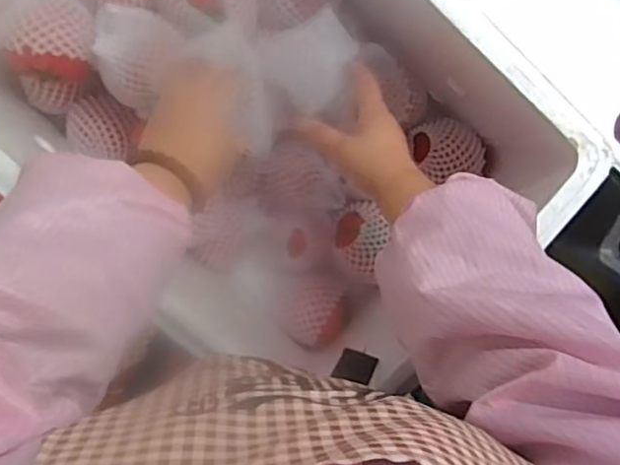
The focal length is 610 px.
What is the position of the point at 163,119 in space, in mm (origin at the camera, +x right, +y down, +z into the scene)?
(-122, -96, 513)

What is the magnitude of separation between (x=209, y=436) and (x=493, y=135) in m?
0.475

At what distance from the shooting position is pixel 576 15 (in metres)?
0.605

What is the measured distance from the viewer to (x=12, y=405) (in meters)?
0.305

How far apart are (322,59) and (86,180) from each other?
0.259m

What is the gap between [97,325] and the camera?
0.386 meters

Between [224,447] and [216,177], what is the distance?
288 mm

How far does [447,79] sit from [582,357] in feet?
1.192

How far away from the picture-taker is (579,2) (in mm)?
599

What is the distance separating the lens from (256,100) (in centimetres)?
55.5

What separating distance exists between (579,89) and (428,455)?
50.3 centimetres

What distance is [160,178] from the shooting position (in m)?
0.477

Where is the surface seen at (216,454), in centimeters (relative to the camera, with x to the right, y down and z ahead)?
(-3.9, 9.4, 27.1)

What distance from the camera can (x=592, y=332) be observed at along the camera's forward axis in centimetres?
34.0

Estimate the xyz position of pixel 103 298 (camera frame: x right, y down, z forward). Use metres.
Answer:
(-0.126, 0.039, 0.386)

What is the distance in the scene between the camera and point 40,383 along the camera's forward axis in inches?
14.01

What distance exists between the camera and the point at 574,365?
336mm
